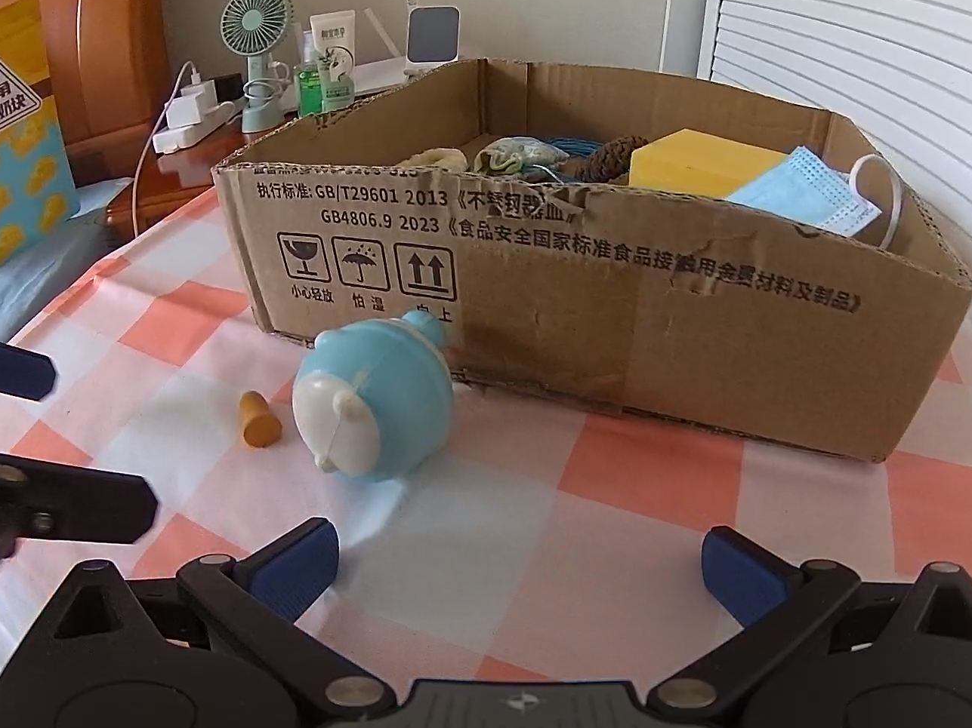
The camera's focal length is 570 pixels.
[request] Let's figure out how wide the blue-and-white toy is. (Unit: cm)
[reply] Side to side, the width of the blue-and-white toy is about 4.5 cm.
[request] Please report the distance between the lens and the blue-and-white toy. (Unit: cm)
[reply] Judging by eye, the blue-and-white toy is 14.0 cm from the camera.
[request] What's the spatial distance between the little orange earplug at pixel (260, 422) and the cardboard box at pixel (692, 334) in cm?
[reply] The segment joining the little orange earplug and the cardboard box has a length of 13.7 cm.
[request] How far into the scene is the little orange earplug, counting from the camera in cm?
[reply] The z-distance from the camera to the little orange earplug is 17.1 cm.
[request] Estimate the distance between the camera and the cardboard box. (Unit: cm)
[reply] From the viewpoint of this photo, the cardboard box is 15.4 cm away.
